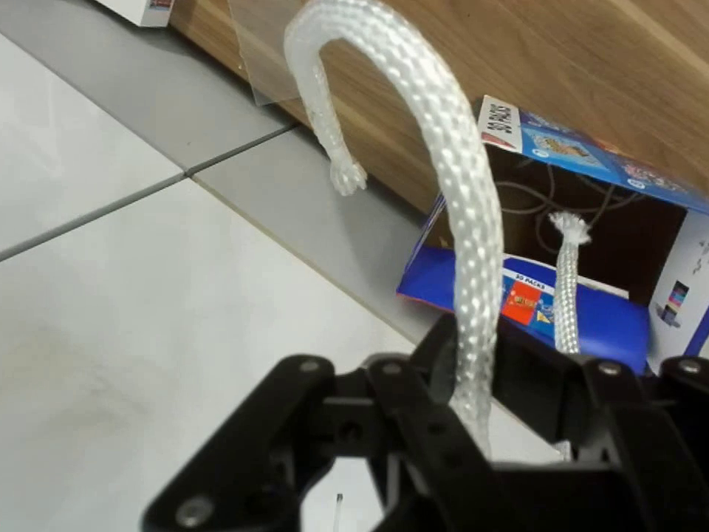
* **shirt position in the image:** shirt not visible
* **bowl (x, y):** no bowl visible
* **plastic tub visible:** no
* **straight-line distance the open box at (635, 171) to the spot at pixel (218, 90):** 496 millimetres
